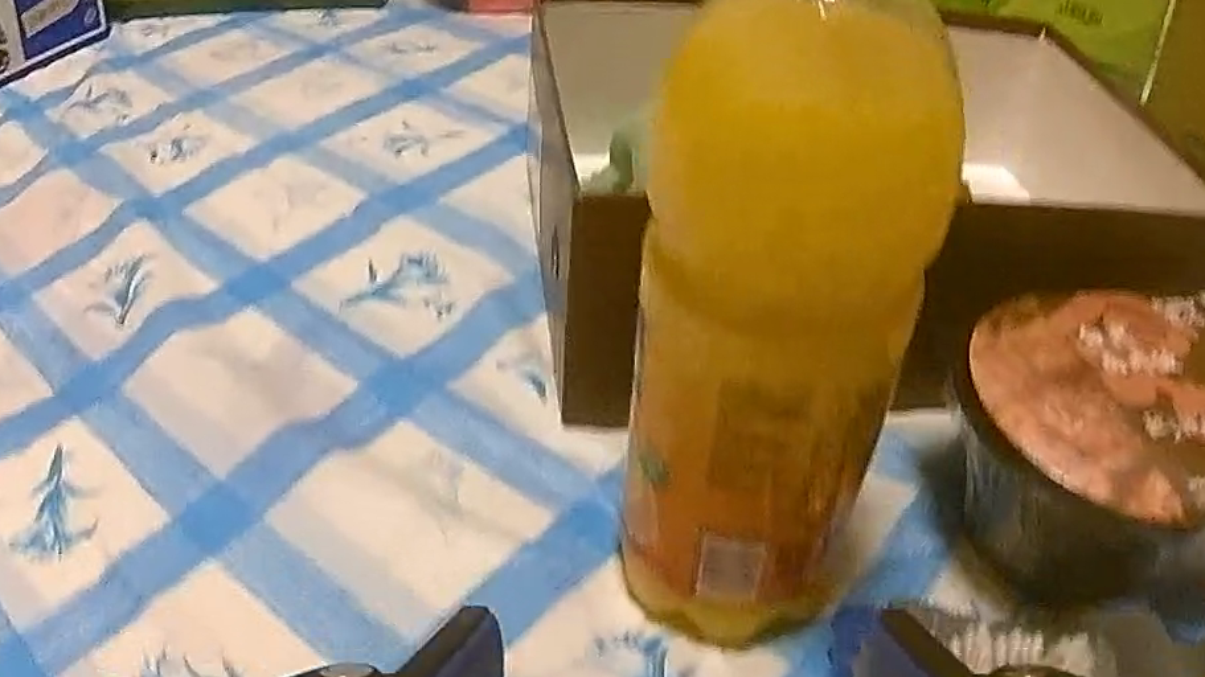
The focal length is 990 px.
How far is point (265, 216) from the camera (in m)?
0.530
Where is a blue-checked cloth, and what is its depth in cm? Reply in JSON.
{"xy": [166, 365], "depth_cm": 42.7}
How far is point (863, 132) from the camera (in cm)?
23.7
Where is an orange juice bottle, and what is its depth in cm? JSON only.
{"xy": [804, 144], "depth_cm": 23.6}
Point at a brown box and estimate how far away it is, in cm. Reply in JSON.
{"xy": [1077, 156], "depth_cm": 58.7}
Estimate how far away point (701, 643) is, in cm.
36.0
